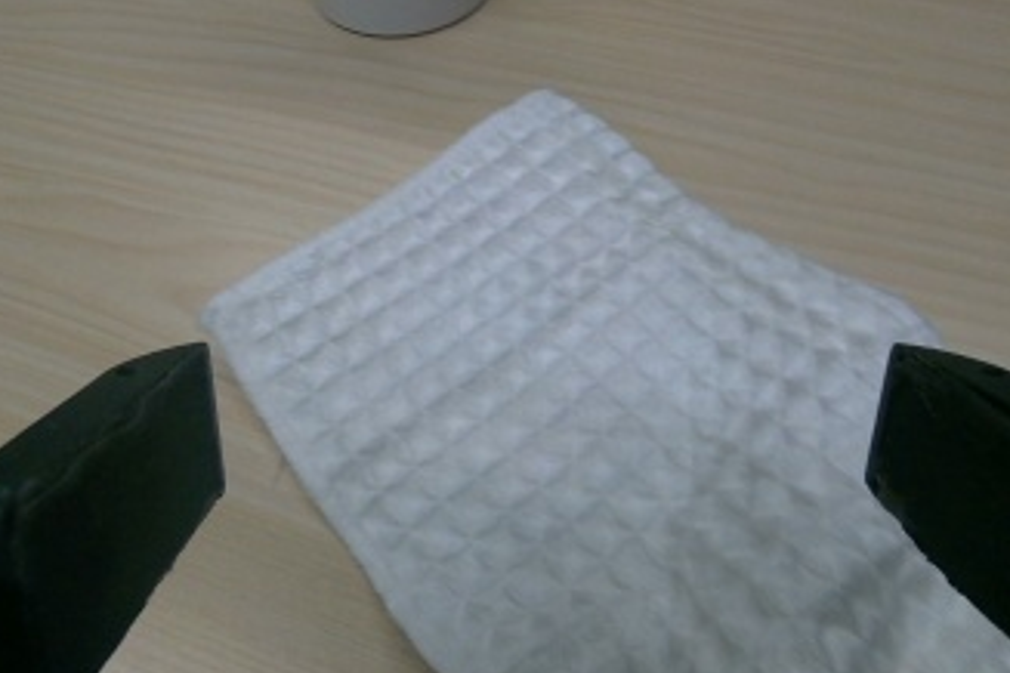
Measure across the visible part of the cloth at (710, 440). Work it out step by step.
Actual size ≈ 16.7 cm
Edges: (412, 638), (912, 308)
Apparent size = √((912 - 412)² + (638 - 308)²) = 599 px
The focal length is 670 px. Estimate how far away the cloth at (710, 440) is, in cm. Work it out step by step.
Distance from the camera = focal length × actual size / apparent size = 670 × 16.7 / 599 = 18.7 cm
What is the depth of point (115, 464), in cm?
6.6
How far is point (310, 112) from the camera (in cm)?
26.3
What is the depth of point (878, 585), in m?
0.164
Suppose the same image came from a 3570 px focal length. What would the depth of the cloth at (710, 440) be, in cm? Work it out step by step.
Distance from the camera = focal length × actual size / apparent size = 3570 × 16.7 / 599 = 99.5 cm
